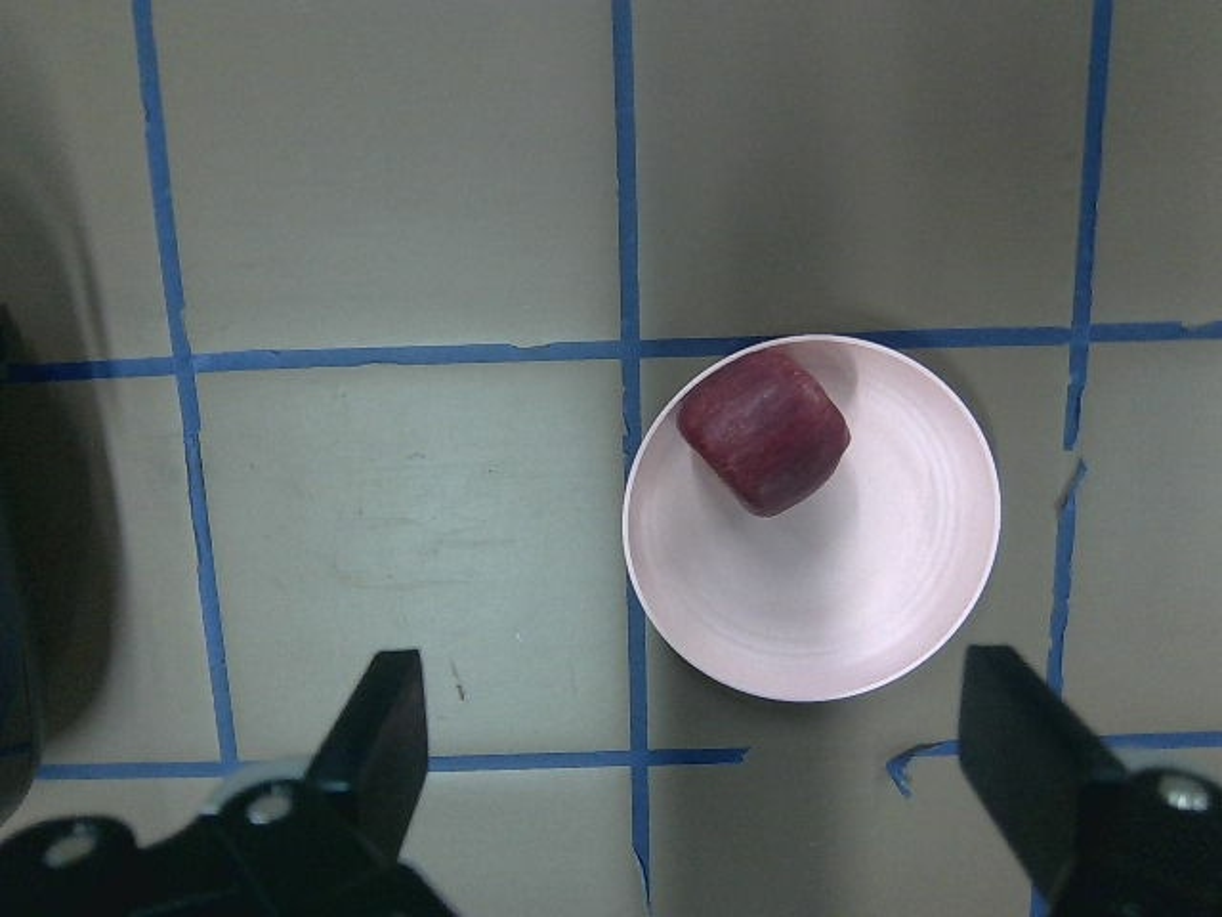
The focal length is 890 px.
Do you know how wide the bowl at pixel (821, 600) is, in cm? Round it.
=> 20
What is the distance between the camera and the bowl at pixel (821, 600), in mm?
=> 497
